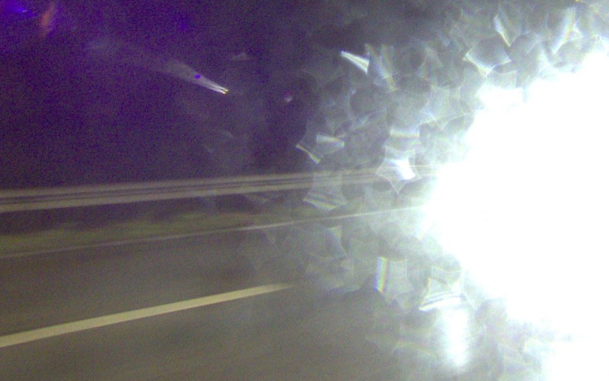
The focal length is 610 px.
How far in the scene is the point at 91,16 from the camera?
72.5 ft

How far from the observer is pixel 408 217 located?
1303 centimetres

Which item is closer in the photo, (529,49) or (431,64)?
(431,64)

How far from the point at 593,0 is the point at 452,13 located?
832 centimetres

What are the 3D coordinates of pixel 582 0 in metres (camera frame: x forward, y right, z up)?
(23.73, 11.41, 7.43)

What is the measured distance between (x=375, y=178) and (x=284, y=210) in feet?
7.30

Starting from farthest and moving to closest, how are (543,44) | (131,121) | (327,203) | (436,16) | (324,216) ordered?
(436,16), (543,44), (131,121), (327,203), (324,216)

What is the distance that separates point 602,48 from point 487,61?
7435mm

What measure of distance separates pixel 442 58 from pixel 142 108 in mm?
10963

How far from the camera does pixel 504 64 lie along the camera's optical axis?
2042 cm

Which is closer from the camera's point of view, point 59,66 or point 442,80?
point 442,80

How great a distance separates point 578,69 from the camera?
79.0ft

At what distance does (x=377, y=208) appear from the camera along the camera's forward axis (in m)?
11.7

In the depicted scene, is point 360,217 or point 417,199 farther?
point 417,199

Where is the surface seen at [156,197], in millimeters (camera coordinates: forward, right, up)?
(9752, -2320, -98)

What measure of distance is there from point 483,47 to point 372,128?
6779 mm

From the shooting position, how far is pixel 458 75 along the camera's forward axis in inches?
805

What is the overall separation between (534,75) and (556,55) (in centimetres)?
461

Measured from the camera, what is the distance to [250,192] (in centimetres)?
1220

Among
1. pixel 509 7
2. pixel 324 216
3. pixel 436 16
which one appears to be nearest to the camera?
pixel 324 216

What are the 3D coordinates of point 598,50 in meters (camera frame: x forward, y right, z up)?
(25.34, 12.77, 5.80)

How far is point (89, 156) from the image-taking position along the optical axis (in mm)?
14509

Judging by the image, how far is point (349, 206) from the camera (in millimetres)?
11665
